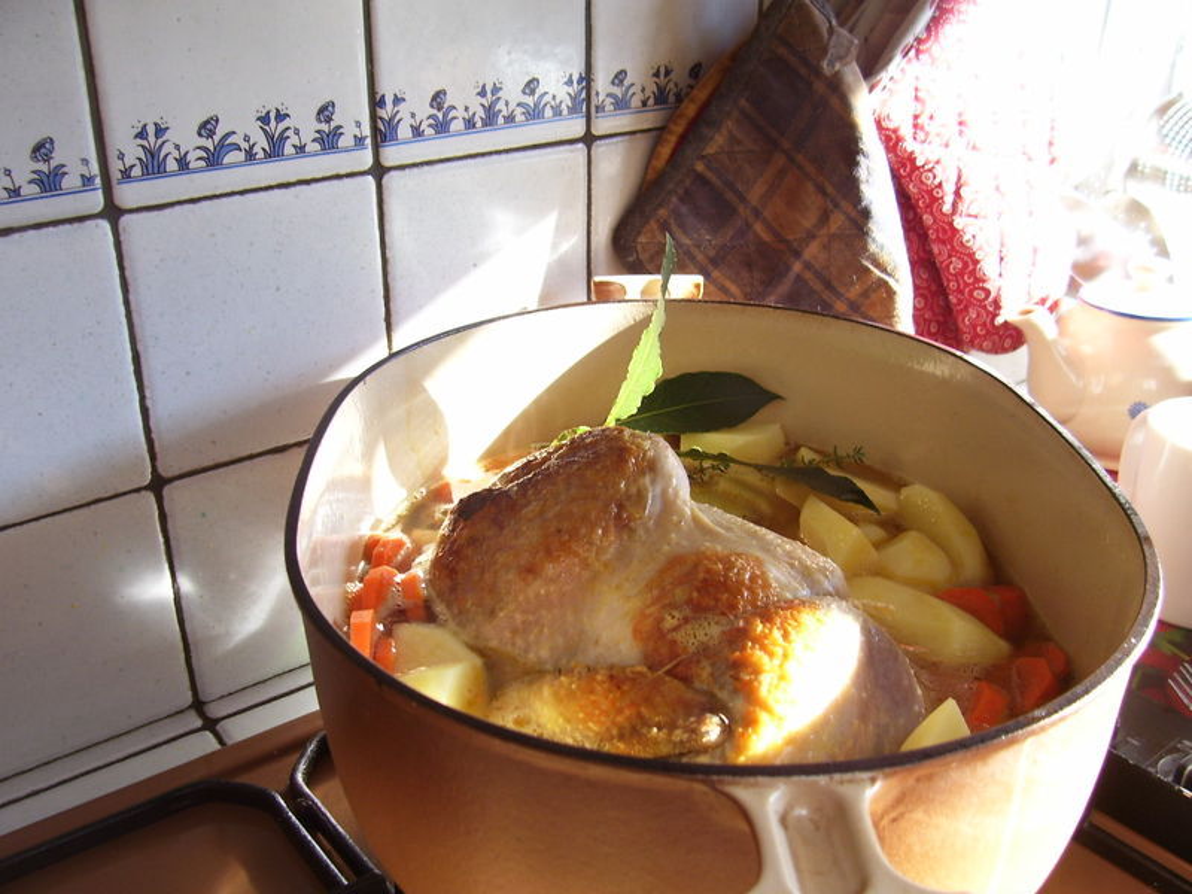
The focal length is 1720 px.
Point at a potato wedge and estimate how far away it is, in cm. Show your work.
Position in the image: (927, 623)
Endpoints: (848, 584), (1005, 657)
Span in the image = sqrt((1005 - 848)**2 + (657 - 584)**2) = 173 px
Real span ~ 6.8 cm
Distance from the camera = focal length * real span / span in the image = 1720 * 6.8 / 173 = 67.6 cm
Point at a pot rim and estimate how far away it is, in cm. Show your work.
Position in the image: (726, 771)
Endpoints: (285, 556), (1149, 633)
Span in the image = sqrt((1149 - 285)**2 + (633 - 556)**2) = 867 px
Real span ~ 26.3 cm
Distance from the camera = focal length * real span / span in the image = 1720 * 26.3 / 867 = 52.2 cm
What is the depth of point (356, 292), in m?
0.780
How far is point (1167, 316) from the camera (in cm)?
92.4
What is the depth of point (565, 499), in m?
0.637
